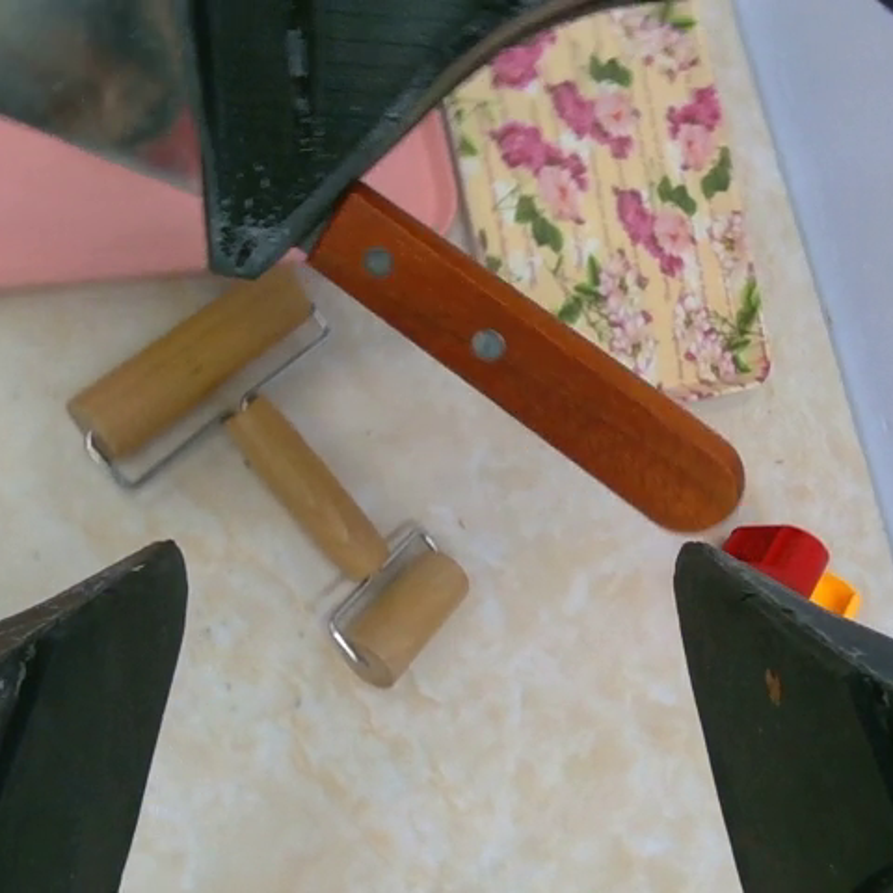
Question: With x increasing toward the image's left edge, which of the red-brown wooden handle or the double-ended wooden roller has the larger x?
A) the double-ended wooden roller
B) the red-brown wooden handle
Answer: A

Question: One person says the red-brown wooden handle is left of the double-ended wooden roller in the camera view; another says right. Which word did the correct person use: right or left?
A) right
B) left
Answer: A

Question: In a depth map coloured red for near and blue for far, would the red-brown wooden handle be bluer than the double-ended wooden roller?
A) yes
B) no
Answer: B

